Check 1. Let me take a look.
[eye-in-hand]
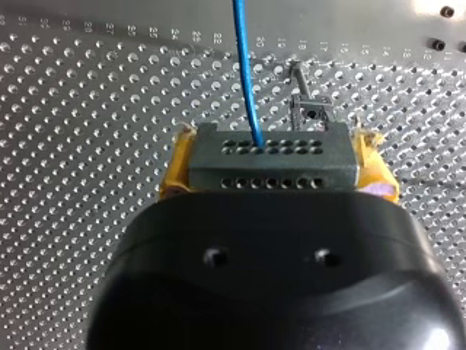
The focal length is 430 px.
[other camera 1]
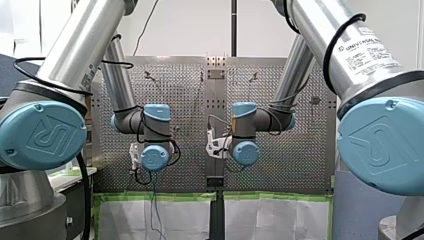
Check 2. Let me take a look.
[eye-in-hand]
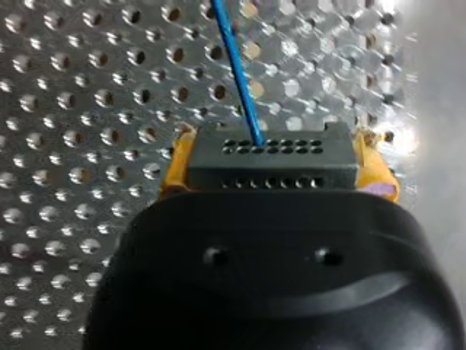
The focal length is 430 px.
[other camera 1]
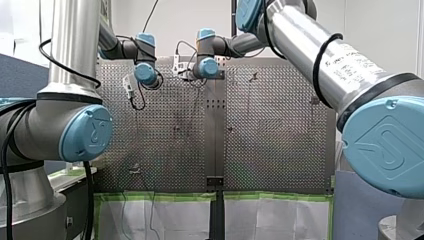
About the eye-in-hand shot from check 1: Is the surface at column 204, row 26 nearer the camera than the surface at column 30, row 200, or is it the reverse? surface at column 204, row 26
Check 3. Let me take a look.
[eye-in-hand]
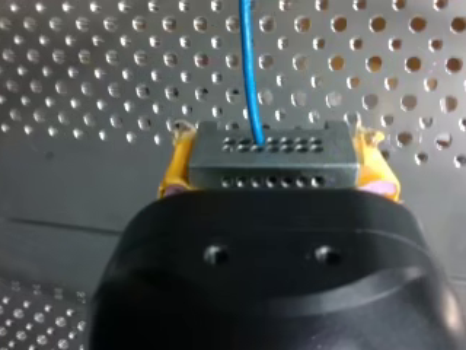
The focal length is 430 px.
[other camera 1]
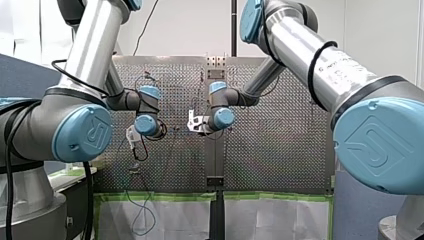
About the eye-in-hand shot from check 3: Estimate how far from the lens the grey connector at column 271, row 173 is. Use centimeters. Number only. 11.7
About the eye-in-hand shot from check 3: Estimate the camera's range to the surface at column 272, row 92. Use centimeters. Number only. 25.4
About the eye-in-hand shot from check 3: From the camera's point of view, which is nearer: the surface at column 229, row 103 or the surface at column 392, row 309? surface at column 392, row 309
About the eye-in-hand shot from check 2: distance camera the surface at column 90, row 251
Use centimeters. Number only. 25.3
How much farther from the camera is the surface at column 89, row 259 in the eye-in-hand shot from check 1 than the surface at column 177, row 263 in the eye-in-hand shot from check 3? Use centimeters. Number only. 47.1
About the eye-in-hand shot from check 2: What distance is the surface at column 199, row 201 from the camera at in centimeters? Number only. 8.9
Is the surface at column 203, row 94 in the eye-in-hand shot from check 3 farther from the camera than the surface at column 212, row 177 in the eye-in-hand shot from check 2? yes
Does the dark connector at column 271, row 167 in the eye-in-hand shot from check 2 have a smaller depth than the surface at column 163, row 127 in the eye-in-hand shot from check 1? yes
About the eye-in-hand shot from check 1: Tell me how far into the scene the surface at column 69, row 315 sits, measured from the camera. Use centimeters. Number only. 59.4
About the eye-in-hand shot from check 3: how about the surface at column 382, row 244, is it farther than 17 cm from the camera no
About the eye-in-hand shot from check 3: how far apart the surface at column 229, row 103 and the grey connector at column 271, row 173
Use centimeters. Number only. 15.3
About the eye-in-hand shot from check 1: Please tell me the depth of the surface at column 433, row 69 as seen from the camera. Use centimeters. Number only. 41.5
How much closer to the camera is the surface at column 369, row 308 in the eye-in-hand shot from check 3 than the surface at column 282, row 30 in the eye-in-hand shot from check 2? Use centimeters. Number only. 16.0
